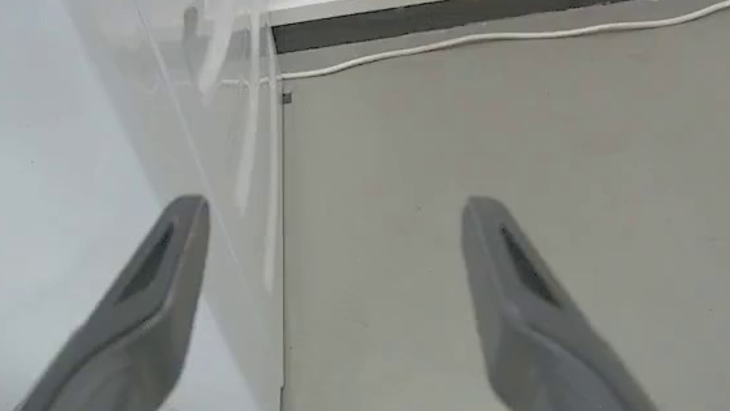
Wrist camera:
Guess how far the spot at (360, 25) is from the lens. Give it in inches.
around 31.9 inches
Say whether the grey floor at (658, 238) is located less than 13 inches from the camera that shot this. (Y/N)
N
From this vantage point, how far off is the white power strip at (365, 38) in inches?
not found
